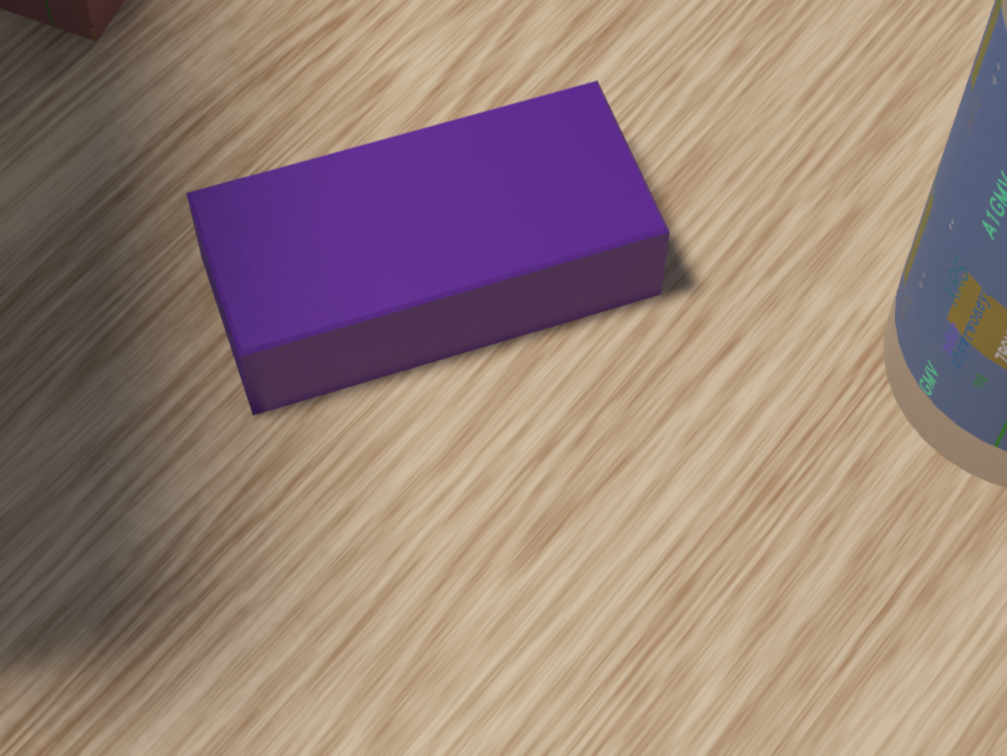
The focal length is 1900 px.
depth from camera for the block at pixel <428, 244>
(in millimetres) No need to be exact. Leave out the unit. 420
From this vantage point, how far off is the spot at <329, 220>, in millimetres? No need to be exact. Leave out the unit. 424
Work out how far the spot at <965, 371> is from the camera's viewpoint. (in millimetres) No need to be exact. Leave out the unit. 397
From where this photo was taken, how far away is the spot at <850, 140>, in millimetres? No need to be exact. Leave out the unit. 470
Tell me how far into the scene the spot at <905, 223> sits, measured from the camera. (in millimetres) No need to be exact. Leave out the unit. 457
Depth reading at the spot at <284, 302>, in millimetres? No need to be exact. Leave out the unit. 413
